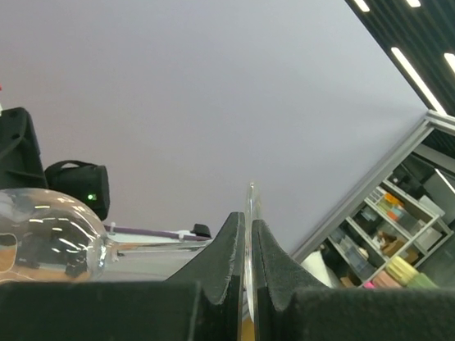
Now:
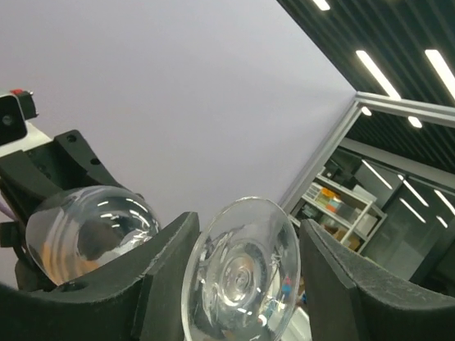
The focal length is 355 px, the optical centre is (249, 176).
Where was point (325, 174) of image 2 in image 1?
[392, 179]
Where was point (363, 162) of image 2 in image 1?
[436, 171]
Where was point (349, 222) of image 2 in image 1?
[410, 233]
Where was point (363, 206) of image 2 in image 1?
[428, 218]
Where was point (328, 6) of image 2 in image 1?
[418, 2]
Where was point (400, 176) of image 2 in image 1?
out of view
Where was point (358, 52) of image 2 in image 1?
[447, 55]
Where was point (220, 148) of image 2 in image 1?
[273, 155]
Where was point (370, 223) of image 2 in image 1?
[433, 237]
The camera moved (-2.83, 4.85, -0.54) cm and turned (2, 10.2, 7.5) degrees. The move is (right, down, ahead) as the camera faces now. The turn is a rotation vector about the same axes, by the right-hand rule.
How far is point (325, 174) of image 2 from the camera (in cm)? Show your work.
Same point in image 1: (392, 179)
Lens distortion: small
Corrected for the turn = (392, 179) rotated by (-2, -10.2, -7.5) degrees = (323, 177)
Parallax in y = 177 − 174 = 3 px, too small to triangulate
Estimated depth ≈ 534.3 cm
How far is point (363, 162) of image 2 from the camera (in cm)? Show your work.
Same point in image 1: (436, 171)
Lens distortion: small
Corrected for the turn = (436, 171) rotated by (-2, -10.2, -7.5) degrees = (360, 165)
Parallax in x = 360 − 363 = -3 px, too small to triangulate
Estimated depth ≈ 506.4 cm
